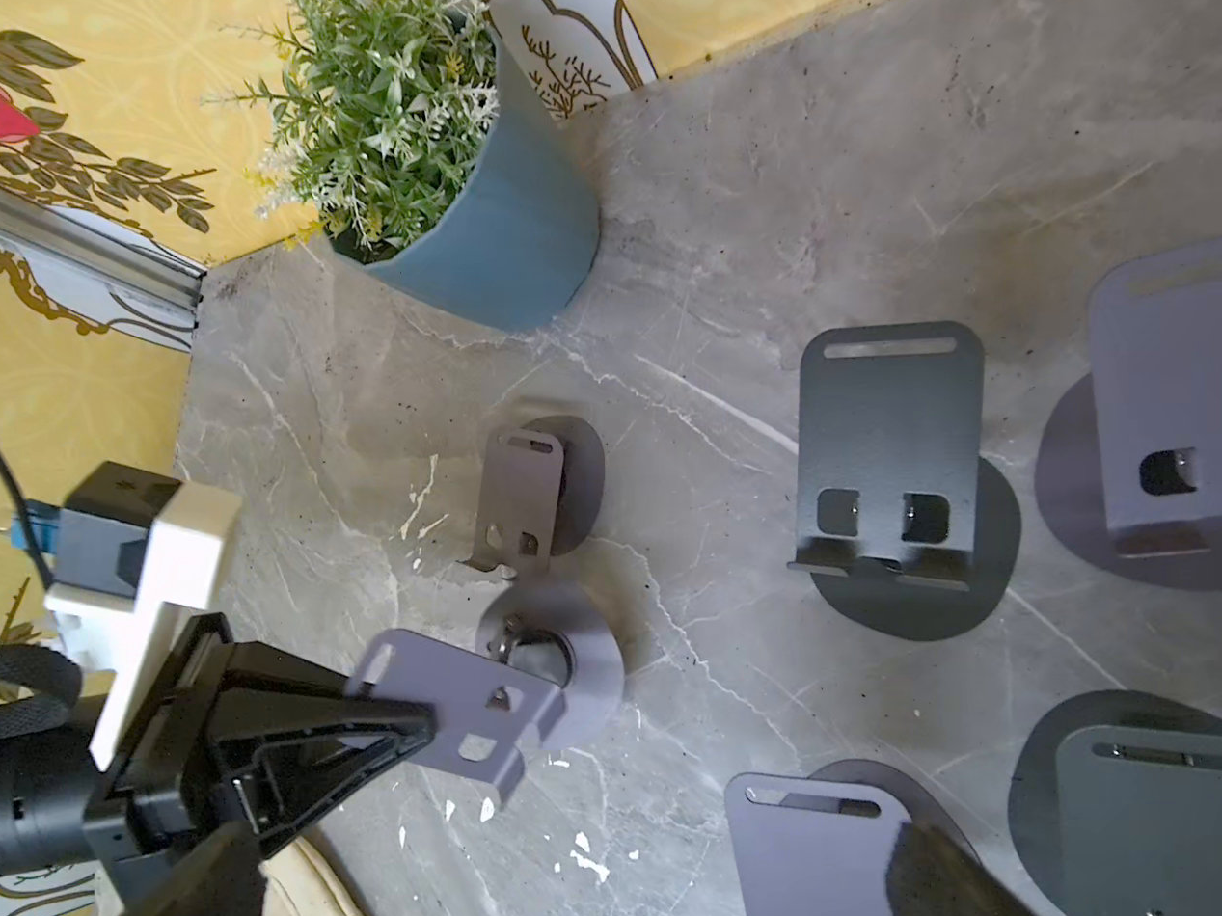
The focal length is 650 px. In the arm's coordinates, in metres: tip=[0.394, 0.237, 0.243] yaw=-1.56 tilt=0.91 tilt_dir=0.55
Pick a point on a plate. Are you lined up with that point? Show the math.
Plate: pixel (469, 711)
Where the gripper would land if lowered vertically: (862, 753)
Error right in the image ≈ -0.119 m
Error up in the image ≈ 0.015 m
Image right, in the arm's axes = (cos(yaw), sin(yaw)) = (cos(-1.56), sin(-1.56)) = (0.011, -1.000)
Image up, in the arm's axes = (-sin(yaw), cos(yaw)) = (1.000, 0.011)
Move = error right × image right + error up × image up = -0.119 × (0.011, -1.000) + 0.015 × (1.000, 0.011) = (0.014, 0.119) m
New position = tip + move = (0.394, 0.237) + (0.014, 0.119) = (0.408, 0.356) m
Distance to move = √(0.014² + 0.119²) = 0.120 m
Lined up (within 0.02 m)? 0.120 ≥ 0.02, so no
